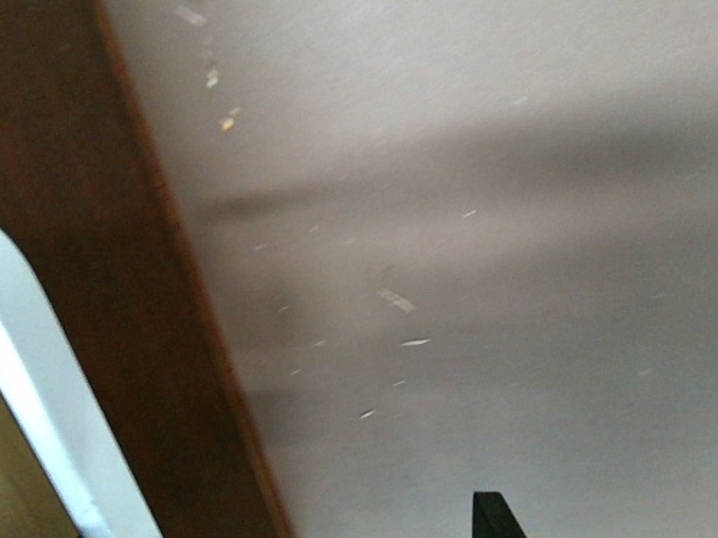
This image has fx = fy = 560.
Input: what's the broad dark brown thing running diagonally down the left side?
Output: looks like a wooden board or trim
Input: How far away from the viewer does the spot @ column 17, row 381 sit, in centimeters?
Output: 10.0
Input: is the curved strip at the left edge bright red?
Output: no, it's white or pale blue
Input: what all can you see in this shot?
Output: a grayish surface with small light marks or chips, a dark brown wood-like strip, a pale curved piece at the left, and a small black shape at the bottom.
